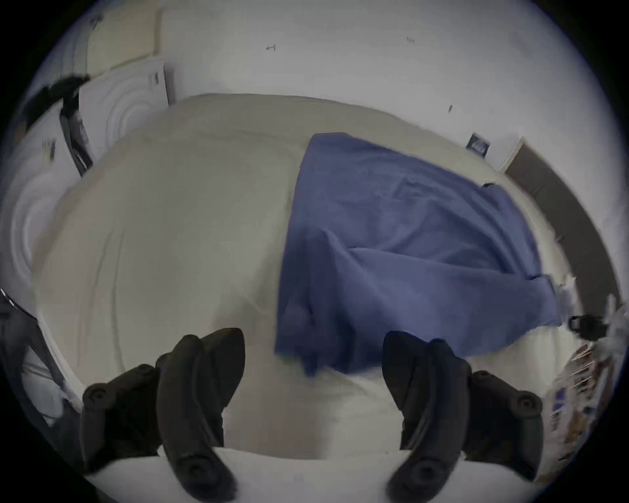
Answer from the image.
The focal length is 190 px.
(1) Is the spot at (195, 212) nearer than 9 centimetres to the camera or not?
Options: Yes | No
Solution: No
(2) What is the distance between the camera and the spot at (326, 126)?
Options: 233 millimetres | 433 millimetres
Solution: 433 millimetres
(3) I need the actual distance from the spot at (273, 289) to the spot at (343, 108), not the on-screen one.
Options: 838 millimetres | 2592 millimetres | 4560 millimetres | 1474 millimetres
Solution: 838 millimetres
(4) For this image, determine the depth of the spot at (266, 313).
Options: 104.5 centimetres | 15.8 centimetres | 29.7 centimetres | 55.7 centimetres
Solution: 15.8 centimetres
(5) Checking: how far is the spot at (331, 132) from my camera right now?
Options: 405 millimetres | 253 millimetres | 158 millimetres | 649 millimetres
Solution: 405 millimetres
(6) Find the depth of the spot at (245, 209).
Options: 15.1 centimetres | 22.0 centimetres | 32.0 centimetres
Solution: 22.0 centimetres
